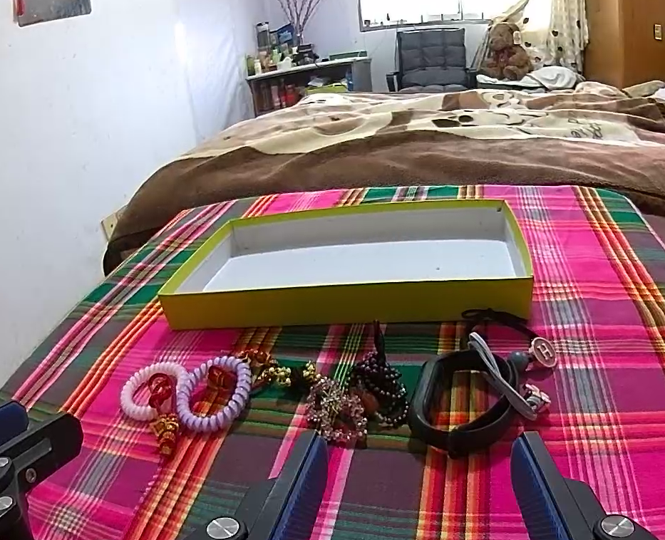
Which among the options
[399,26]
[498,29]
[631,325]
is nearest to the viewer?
[631,325]

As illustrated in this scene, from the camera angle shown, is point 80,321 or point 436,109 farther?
point 436,109

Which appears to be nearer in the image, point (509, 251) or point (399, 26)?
point (509, 251)

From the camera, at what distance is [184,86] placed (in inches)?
84.48

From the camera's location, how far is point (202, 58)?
226.7cm

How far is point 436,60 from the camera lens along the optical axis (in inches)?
103.57

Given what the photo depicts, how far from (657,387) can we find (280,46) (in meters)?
3.176

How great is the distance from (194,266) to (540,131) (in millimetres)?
989

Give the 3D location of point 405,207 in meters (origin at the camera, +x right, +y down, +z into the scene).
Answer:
(0.067, -0.060, 0.410)

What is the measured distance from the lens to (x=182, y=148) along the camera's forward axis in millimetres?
2171

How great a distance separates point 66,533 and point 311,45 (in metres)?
3.214

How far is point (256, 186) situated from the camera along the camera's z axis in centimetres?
91.2

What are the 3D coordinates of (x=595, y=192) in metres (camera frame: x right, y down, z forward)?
(0.311, -0.104, 0.458)

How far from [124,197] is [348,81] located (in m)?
1.610

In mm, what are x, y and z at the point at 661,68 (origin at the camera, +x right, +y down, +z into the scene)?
(1604, -1144, 1625)

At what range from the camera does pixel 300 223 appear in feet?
1.437

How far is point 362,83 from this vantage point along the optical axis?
2.796 meters

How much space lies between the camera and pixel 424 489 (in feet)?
0.583

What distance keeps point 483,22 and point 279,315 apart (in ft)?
9.846

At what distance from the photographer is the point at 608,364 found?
0.219m

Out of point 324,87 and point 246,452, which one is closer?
point 246,452

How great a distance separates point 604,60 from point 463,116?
1618mm

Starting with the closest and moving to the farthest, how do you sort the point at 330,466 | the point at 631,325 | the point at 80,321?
the point at 330,466 < the point at 631,325 < the point at 80,321
